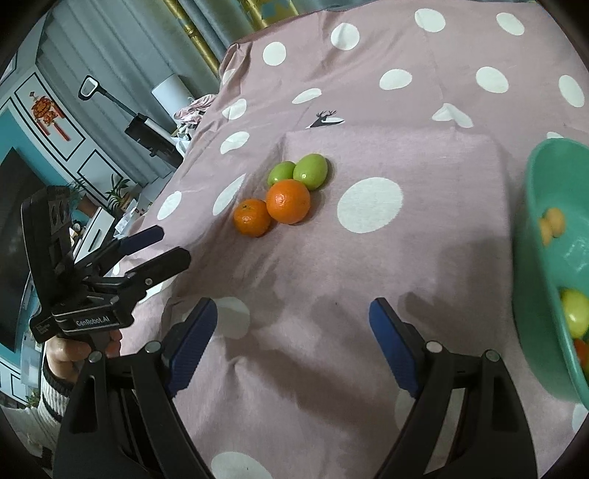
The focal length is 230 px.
How far apart, point to point, are the point at (387, 245) and the point at (485, 229) in millimeters? Say it as you would aloud.
eighty-five millimetres
Is the point at (287, 164) set back farther from the camera than the point at (485, 229)? (yes/no)
yes
Say the depth of the point at (433, 209). In millimeters, please. Say it as you would aloud.
one hundred sixty-seven millimetres
whats closer to the camera the point at (387, 245) or the point at (339, 66)
the point at (387, 245)
How much is the distance from the point at (339, 66) to the point at (476, 181) in millimeters? Say it as you would aloud.
four hundred twenty-five millimetres
